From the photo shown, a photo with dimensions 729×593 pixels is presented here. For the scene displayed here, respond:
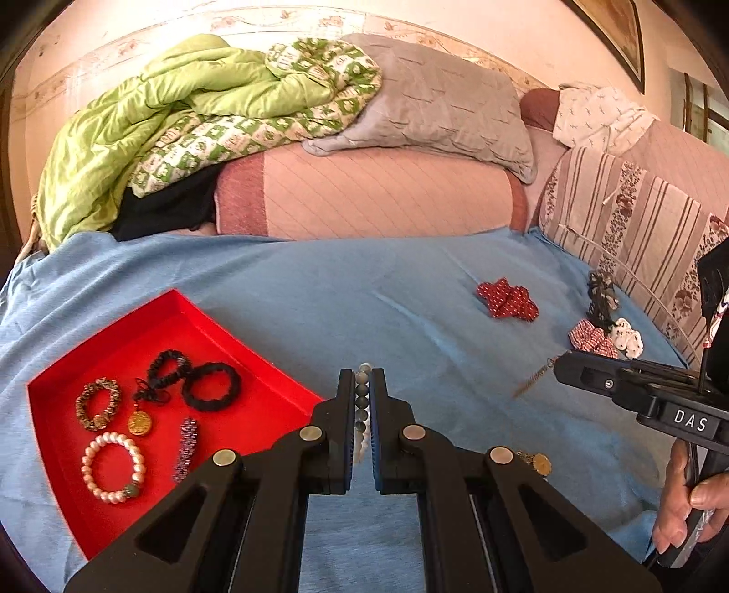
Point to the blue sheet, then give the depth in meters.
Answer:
[319,297], 0.365 meters

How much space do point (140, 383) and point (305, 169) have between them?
449 millimetres

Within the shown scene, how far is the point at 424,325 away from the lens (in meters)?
0.342

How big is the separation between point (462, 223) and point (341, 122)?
367mm

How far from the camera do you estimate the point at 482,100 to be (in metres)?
0.559

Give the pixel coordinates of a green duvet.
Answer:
(160, 123)

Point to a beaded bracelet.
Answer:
[97,404]

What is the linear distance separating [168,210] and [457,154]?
26.32 inches

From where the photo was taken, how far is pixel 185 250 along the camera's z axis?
1.300 ft

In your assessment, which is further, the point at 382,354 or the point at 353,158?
the point at 353,158

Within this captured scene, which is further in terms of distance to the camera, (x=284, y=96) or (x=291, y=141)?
(x=291, y=141)

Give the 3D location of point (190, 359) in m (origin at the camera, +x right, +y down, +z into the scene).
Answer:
(-0.176, 0.056, 0.245)

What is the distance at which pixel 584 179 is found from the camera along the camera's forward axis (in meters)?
0.516

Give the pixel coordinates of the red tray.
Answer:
[55, 379]

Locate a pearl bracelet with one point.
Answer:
(114, 468)

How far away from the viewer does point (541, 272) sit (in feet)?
1.656

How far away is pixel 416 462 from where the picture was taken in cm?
7.0

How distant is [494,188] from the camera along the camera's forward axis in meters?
0.633

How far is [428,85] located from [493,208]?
357mm

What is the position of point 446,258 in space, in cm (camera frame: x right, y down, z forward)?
(15.8, -8.7, 50.6)

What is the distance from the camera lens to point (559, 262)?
570 millimetres

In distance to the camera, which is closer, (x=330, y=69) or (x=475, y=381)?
(x=475, y=381)

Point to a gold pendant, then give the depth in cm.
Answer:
[139, 423], 16.9 cm
